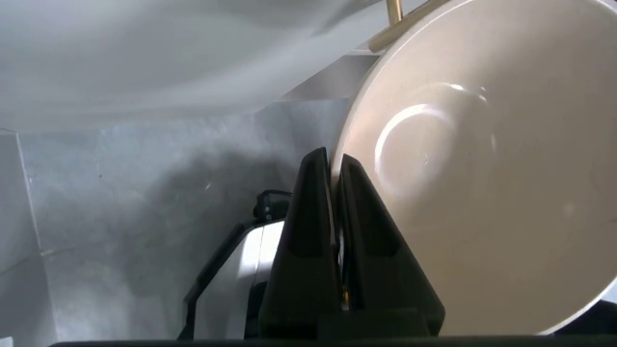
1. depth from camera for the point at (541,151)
About 17.3cm
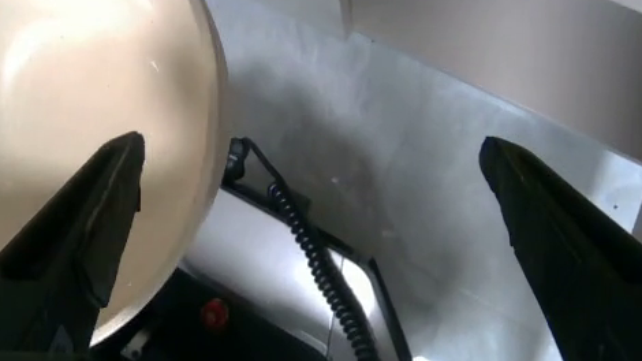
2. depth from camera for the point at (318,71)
About 68.4cm
